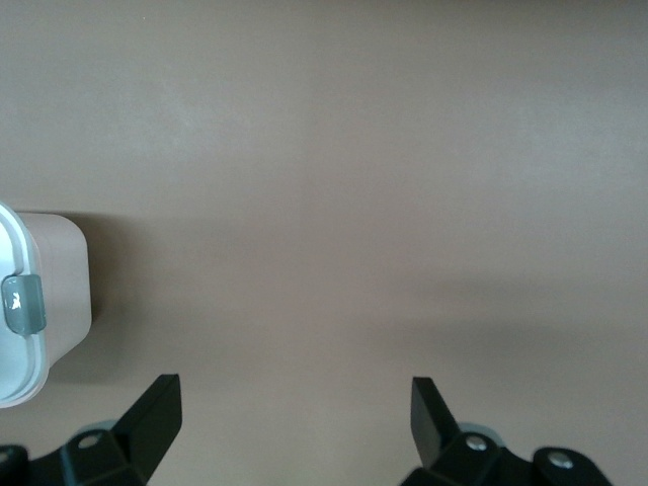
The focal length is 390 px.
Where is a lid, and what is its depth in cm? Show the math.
Pixel: (23, 358)
Edge pixels: (24, 226), (24, 401)
Span in the image = 401 - 226 = 175 px
Physical span ≈ 20.3 cm
Depth = focal length · physical span / span in the image = 390 · 20.3 / 175 = 45.2 cm
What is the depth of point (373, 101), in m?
0.53
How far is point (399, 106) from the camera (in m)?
0.53
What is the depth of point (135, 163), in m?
0.55
